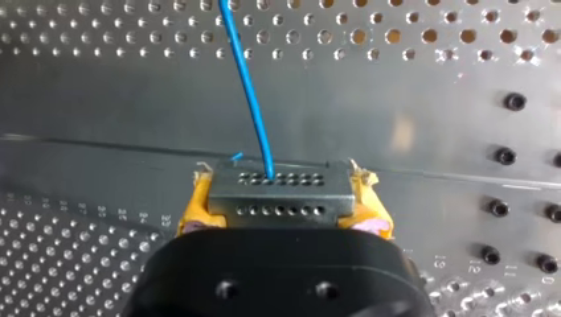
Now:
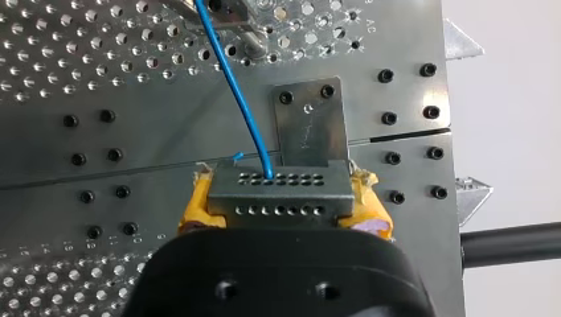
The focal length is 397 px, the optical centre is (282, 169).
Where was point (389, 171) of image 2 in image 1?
out of view
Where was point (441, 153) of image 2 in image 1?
out of view
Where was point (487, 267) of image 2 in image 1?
out of view
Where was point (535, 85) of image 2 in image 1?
out of view
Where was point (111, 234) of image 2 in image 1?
[511, 259]
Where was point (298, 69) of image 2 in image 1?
out of view
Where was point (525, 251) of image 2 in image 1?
out of view
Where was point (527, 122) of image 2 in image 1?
out of view
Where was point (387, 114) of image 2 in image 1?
out of view
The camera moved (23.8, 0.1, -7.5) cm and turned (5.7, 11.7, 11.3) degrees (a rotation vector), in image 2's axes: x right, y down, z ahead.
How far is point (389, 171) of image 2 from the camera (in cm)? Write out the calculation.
Same point in image 1: out of view, so can't triangulate
Depth by eye ≈ 31.6 cm
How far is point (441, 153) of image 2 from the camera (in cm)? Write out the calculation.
Same point in image 1: out of view, so can't triangulate
Depth by eye ≈ 30.8 cm
